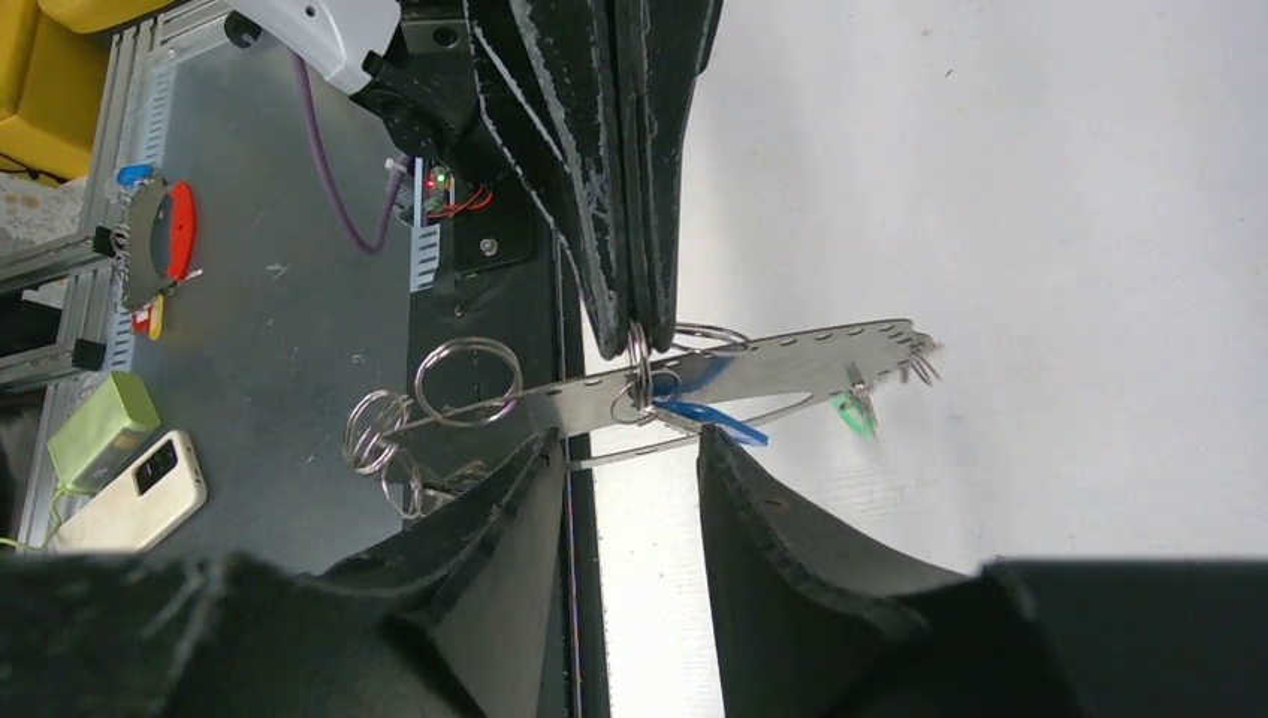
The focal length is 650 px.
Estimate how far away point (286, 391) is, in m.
0.549
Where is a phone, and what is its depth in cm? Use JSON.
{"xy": [151, 497], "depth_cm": 56.0}
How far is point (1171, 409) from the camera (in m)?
0.335
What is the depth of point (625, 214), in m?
0.126
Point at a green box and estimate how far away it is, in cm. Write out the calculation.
Location: (112, 422)
Edge pixels: (60, 481), (144, 389)
Size in the image = √((144 - 60)² + (481 - 389)²) = 125 px
Real size ≈ 10.7 cm
Distance from the camera = focal length × real size / size in the image = 650 × 10.7 / 125 = 55.6 cm
